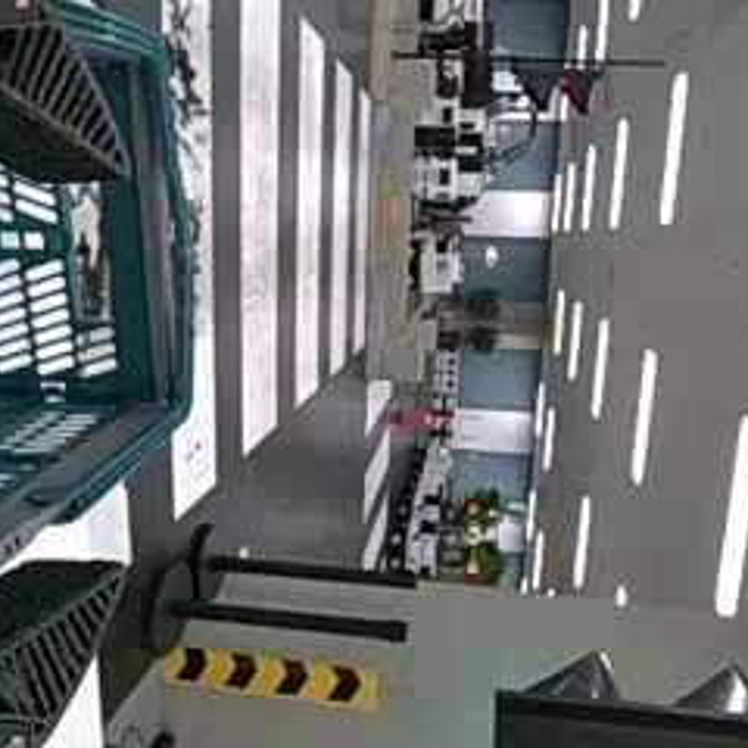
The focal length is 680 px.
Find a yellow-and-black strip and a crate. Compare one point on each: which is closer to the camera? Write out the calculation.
Yellow-and-black strip: pixel (250, 674), depth ≈ 239.6 cm
Crate: pixel (4, 359), depth ≈ 39.8 cm
Comparison: 39.8 < 239.6
Closer to the camera: crate
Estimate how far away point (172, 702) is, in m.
2.473
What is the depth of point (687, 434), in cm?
505.3
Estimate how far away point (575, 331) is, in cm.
1036.8
